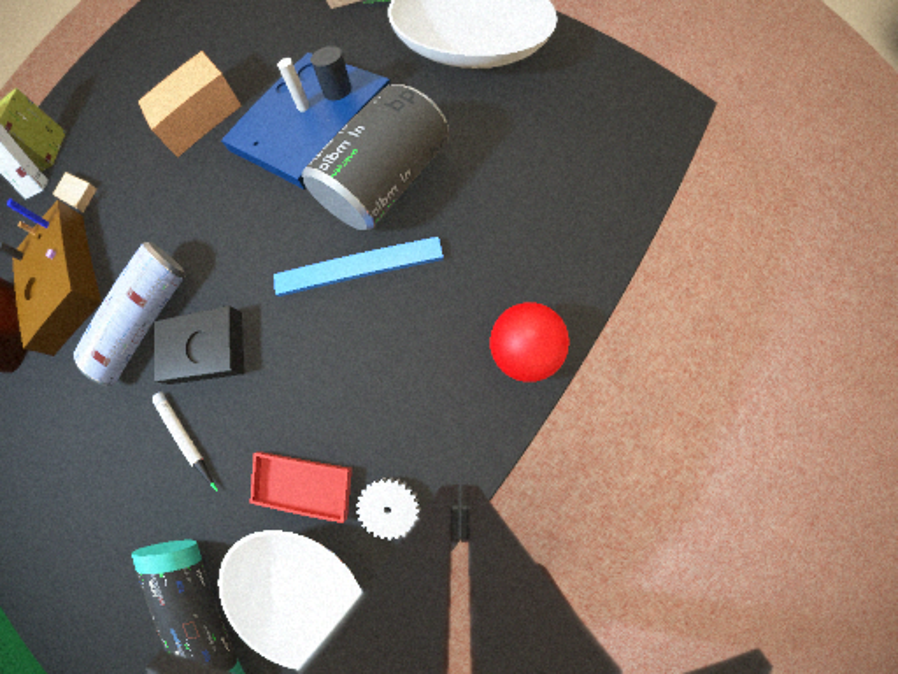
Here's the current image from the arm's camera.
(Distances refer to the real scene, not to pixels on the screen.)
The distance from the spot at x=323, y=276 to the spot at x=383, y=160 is 11 centimeters.
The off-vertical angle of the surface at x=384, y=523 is 90 degrees.
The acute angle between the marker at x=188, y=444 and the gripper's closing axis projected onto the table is 48 degrees.
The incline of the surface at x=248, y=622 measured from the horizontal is 63 degrees.
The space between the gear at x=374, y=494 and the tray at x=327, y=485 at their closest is 1 centimeter.
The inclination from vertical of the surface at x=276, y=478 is 90 degrees.
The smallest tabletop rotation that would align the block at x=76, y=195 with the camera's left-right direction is 24 degrees.
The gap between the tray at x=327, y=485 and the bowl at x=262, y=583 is 2 centimeters.
